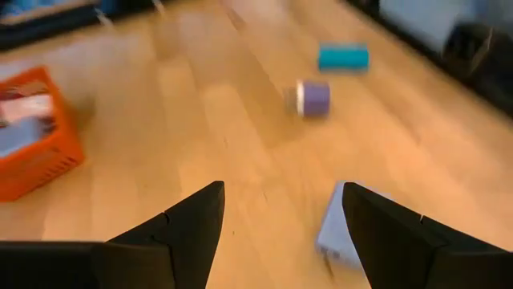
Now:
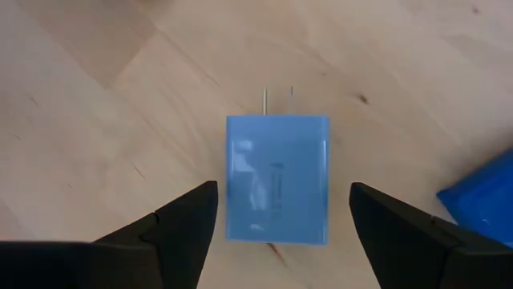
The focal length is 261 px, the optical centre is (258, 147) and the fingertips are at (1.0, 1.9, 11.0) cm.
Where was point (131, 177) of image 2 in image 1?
[258, 197]
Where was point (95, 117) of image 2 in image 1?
[254, 160]
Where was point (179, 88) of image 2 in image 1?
[307, 165]
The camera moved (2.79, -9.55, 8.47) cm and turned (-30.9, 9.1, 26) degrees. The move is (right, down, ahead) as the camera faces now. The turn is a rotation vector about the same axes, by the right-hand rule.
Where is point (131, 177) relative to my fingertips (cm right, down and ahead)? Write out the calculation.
Same point in image 1: (258, 197)
Lens distortion: small
Without the rotation = (258, 197) rotated by (30.9, -9.1, -26) degrees = (206, 61)
Disparity in y = 61 - 177 = -116 px
Pixels from centre = 61 - 147 = -86 px
Depth = (focal length * move down - pixels from centre * move ahead) / disparity = (261 * (-9.55) - (-86) * 8.47) / (-116) = (-2492.55 - (-728.42)) / (-116) = -1764.13 / (-116) = 15.2 cm
Right of the camera = (x - centre x) * depth / focal length = (131 - 258) * 15.2 / 261 = -7.4 cm
Down from the camera = (y - centre y) * depth / focal length = (177 - 147) * 15.2 / 261 = 1.7 cm
Offset = (right, down, depth) - fingertips = (-7.4, 1.7, 15.2) - (1.0, 1.9, 11.0) = (-8.4, -0.2, 4.2) cm
Between the fingers? no
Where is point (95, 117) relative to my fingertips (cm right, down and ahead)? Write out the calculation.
Same point in image 1: (254, 160)
Lens distortion: small
Without the rotation = (254, 160) rotated by (30.9, -9.1, -26) degrees = (181, 23)
Disparity in y = 23 - 117 = -94 px
Pixels from centre = 23 - 147 = -124 px
Depth = (focal length * move down - pixels from centre * move ahead) / disparity = (261 * (-9.55) - (-124) * 8.47) / (-94) = (-2492.55 - (-1050.28)) / (-94) = -1442.27 / (-94) = 15.3 cm
Right of the camera: about -9.7 cm
Down from the camera: about -1.8 cm
Offset = (right, down, depth) - fingertips = (-9.7, -1.8, 15.3) - (1.0, 1.9, 11.0) = (-10.7, -3.7, 4.3) cm
Between the fingers? no
